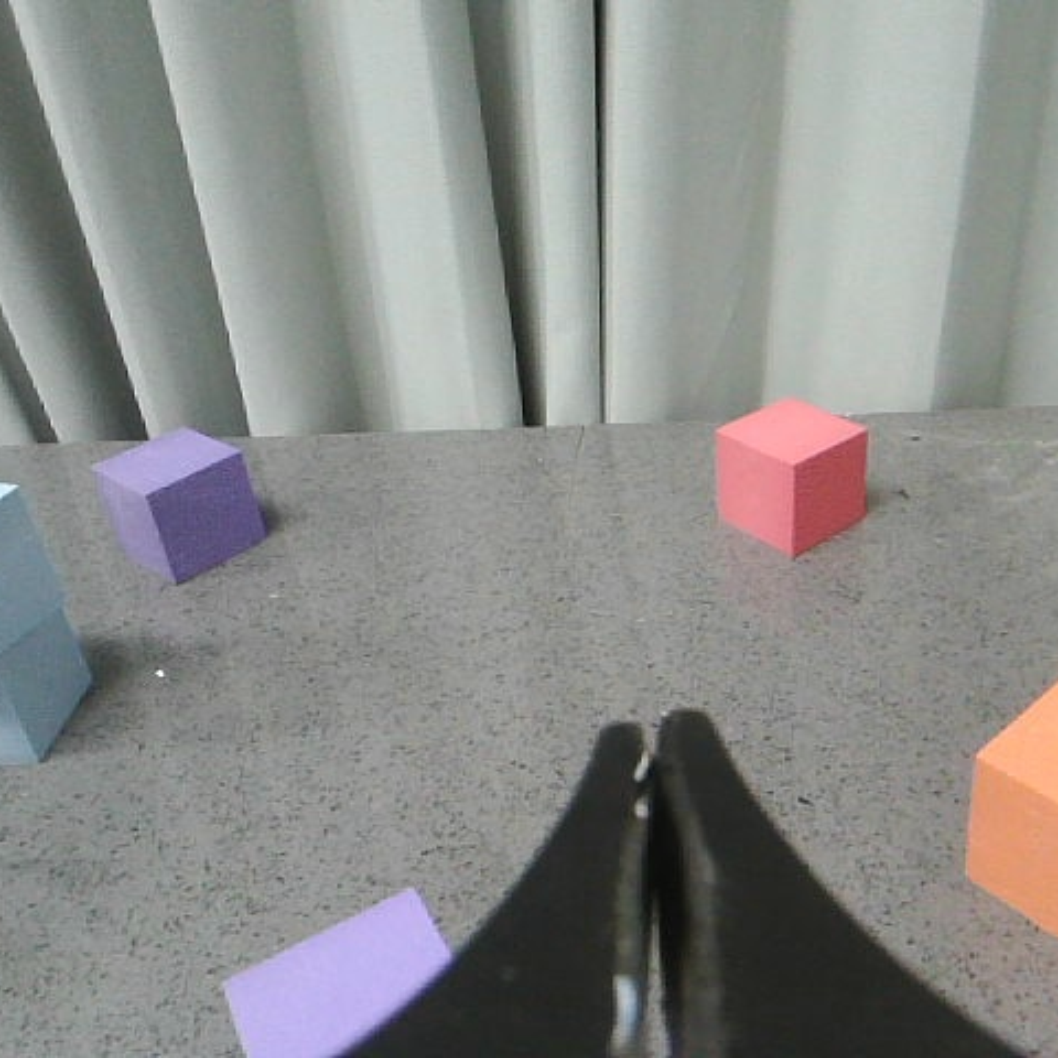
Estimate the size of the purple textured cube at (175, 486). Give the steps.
Actual size ≈ 8.3 cm
Edge pixels: (155, 438), (211, 568)
Apparent size = √((211 - 155)² + (568 - 438)²) = 142 px
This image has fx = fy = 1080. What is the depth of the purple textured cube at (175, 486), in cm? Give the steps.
Depth = focal length · actual size / apparent size = 1080 · 8.3 / 142 = 63.1 cm
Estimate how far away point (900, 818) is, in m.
0.440
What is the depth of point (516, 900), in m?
0.080
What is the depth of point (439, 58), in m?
0.654
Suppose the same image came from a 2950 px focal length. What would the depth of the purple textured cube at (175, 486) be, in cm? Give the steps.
Depth = focal length · actual size / apparent size = 2950 · 8.3 / 142 = 172.4 cm
